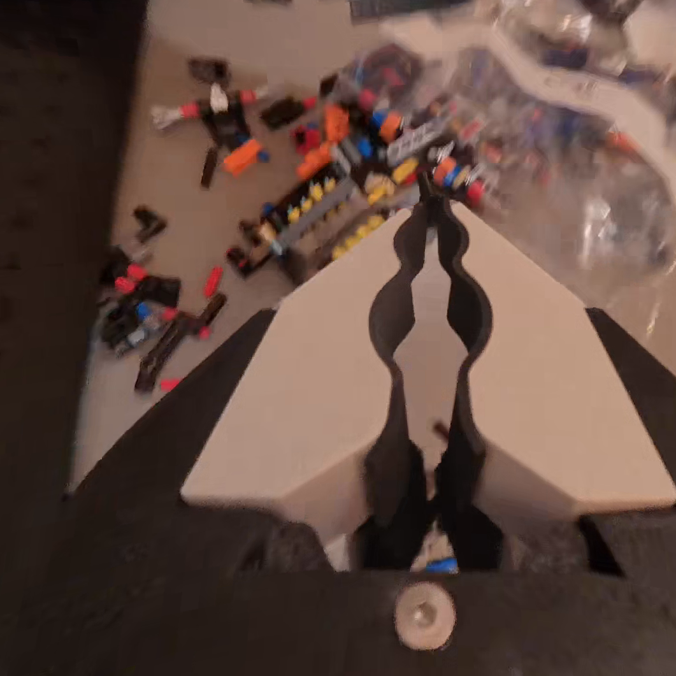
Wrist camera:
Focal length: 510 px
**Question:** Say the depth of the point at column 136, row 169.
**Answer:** 289 millimeters

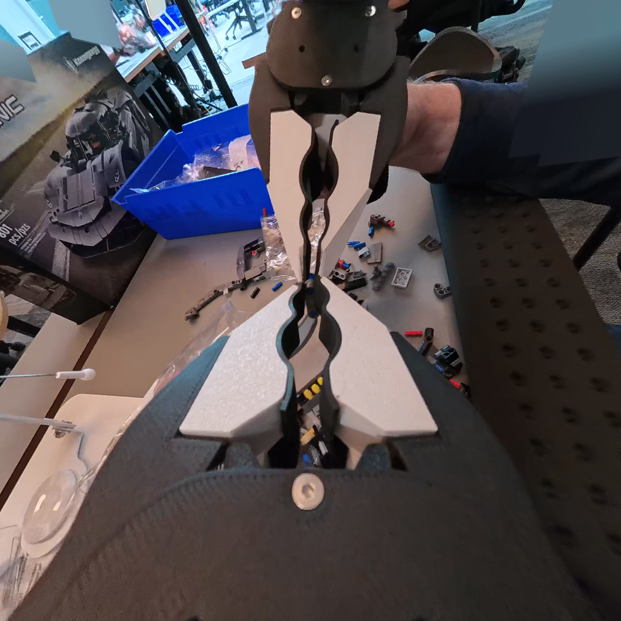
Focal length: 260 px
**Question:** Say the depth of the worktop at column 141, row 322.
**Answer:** 399 millimeters

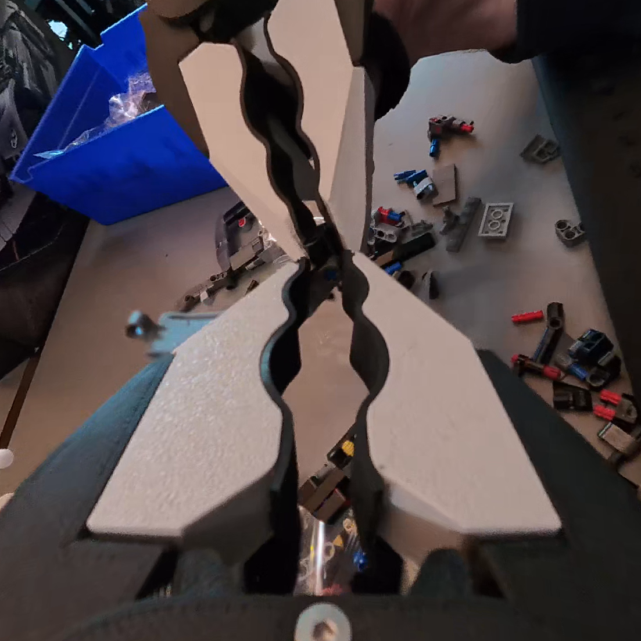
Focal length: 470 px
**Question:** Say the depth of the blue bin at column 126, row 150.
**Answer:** 414 millimeters

